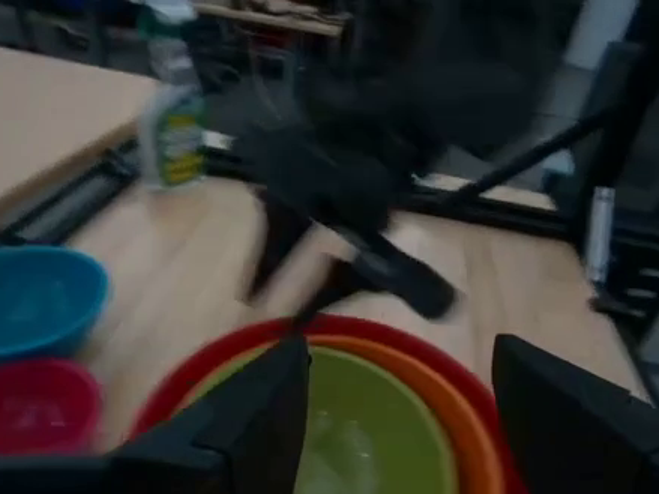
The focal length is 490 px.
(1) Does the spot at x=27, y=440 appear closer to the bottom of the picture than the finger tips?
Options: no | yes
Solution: yes
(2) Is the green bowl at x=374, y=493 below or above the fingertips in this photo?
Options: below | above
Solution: below
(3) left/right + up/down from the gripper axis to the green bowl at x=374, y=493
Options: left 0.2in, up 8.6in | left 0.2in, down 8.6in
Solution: left 0.2in, down 8.6in
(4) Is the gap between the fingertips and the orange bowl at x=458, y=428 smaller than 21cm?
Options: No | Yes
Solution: No
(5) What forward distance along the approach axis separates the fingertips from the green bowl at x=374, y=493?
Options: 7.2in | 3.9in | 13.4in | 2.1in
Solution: 7.2in
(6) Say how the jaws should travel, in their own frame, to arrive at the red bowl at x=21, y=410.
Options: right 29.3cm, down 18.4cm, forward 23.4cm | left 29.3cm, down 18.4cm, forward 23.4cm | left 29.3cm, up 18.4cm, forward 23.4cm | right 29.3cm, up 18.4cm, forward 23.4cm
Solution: left 29.3cm, down 18.4cm, forward 23.4cm
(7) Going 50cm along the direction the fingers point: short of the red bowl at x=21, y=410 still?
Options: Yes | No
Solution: No
